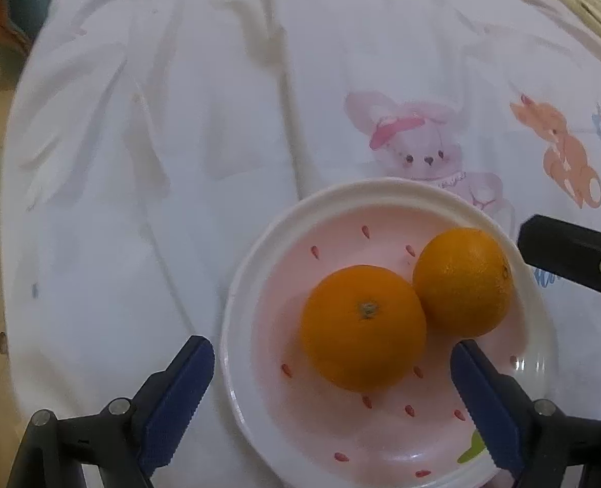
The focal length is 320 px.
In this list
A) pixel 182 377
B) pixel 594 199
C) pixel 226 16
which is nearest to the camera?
pixel 182 377

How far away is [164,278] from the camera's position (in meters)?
0.171

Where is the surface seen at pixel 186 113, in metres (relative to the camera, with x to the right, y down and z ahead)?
(-0.088, -0.099, 0.215)

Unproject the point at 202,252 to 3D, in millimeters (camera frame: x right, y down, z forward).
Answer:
(-58, 5, 179)

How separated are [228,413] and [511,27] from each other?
1.832ft

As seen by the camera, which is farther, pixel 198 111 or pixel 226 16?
pixel 226 16

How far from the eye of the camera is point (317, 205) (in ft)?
0.600

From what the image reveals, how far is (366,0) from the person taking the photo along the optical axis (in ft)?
0.979

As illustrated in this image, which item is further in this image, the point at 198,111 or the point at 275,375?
the point at 198,111

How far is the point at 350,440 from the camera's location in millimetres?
149

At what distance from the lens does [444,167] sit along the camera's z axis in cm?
21.4

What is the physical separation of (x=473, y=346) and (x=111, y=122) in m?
0.278

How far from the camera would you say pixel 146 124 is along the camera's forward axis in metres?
0.209

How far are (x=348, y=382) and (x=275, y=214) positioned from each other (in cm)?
10.8

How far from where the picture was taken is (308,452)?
137 mm

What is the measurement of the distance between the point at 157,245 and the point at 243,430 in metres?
0.115

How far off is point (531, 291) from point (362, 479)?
15.7 cm

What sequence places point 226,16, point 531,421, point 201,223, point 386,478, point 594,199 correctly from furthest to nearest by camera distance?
point 226,16 > point 594,199 > point 201,223 > point 386,478 > point 531,421

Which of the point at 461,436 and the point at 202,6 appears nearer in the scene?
the point at 461,436

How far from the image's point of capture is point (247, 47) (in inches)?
9.77

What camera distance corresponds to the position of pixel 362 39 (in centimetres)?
26.8

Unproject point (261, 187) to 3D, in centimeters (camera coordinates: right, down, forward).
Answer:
(-2.6, -3.6, 20.0)
